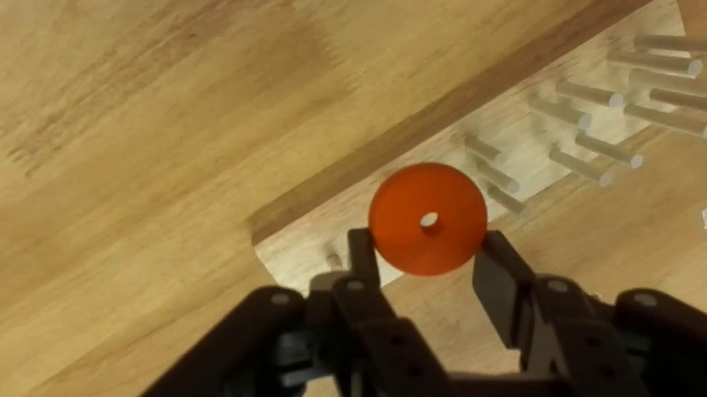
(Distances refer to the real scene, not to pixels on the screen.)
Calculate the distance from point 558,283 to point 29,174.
about 19.8 centimeters

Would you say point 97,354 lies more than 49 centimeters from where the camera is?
no

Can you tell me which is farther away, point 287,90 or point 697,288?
point 697,288

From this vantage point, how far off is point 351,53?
about 21.3 centimeters

